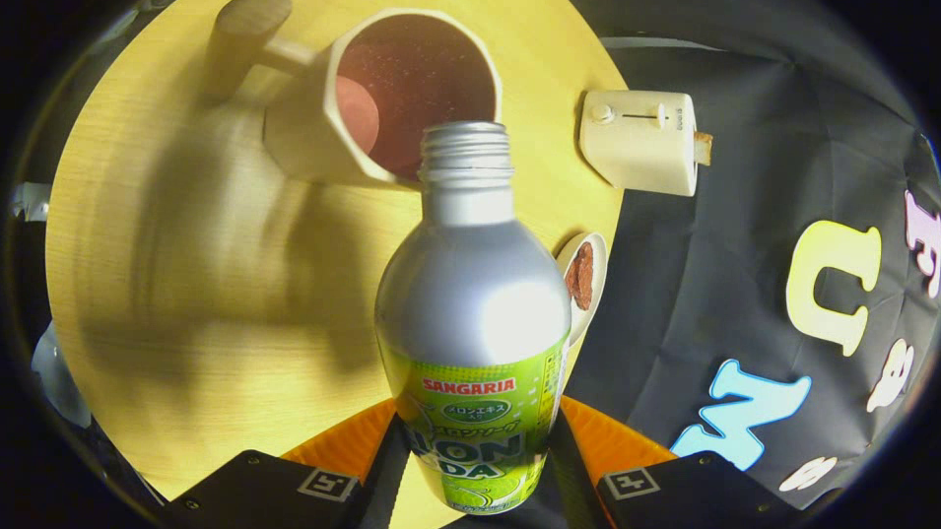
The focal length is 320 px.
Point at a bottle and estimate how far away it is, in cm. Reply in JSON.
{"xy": [472, 318], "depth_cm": 8.1}
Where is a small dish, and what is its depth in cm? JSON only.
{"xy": [583, 277], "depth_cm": 51.1}
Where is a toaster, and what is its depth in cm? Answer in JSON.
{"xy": [641, 141], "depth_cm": 37.9}
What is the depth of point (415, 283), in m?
0.085
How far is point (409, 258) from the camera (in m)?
0.090
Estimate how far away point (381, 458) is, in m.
0.089
